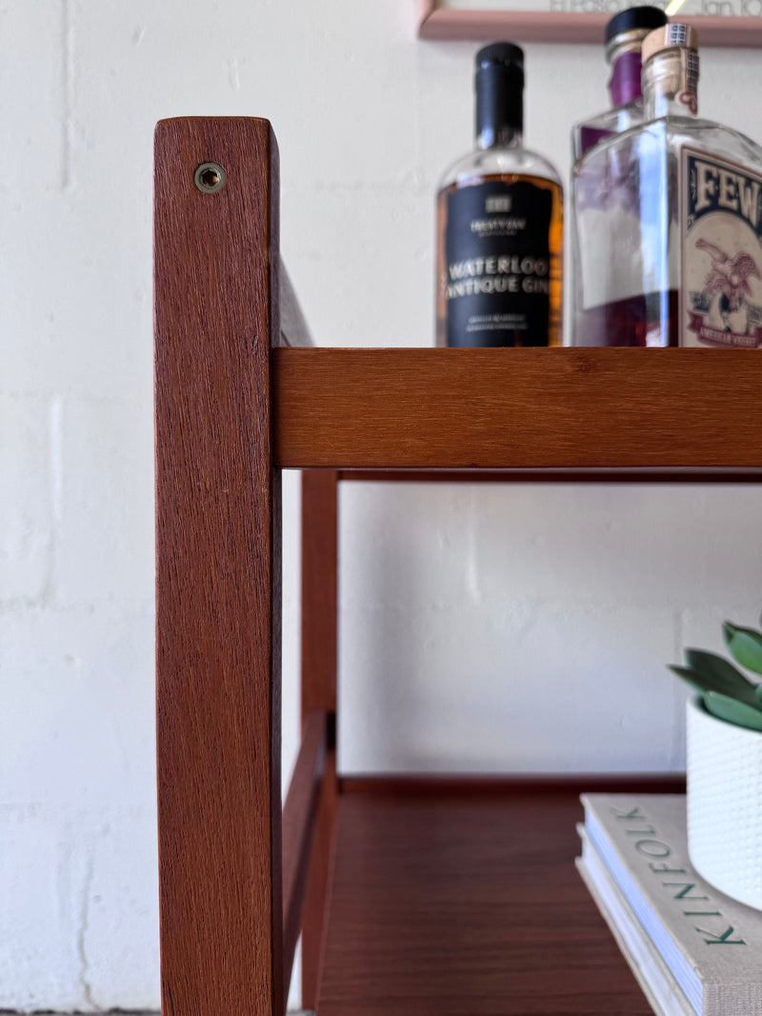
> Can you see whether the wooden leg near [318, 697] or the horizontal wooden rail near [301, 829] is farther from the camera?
The wooden leg.
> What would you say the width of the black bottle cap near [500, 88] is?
About 32 mm.
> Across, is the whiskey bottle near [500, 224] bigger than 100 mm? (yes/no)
No.
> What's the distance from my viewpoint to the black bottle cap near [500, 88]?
About 751 mm.
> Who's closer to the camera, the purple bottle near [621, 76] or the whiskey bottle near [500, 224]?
The whiskey bottle.
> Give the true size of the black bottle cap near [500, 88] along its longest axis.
About 63 mm.
